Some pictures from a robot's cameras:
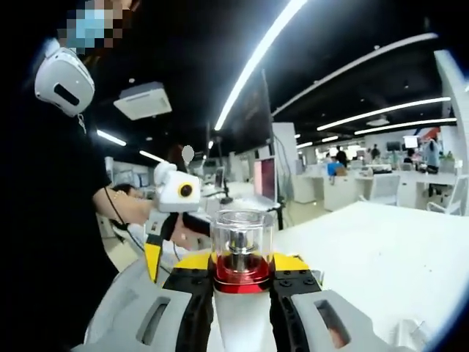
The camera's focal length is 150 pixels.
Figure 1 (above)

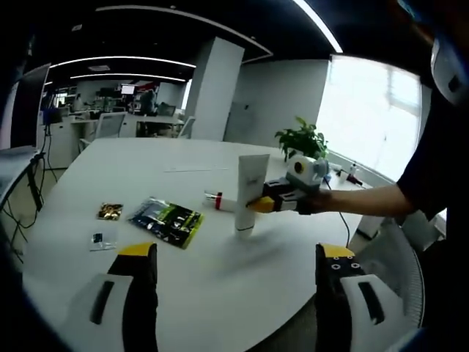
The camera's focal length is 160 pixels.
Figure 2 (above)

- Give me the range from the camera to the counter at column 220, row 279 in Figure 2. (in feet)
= 0.7
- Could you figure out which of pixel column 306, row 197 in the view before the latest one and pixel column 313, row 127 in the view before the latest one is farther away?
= pixel column 313, row 127 in the view before the latest one
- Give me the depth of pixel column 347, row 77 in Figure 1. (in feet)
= 6.7
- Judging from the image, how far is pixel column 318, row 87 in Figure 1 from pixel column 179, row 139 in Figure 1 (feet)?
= 15.1
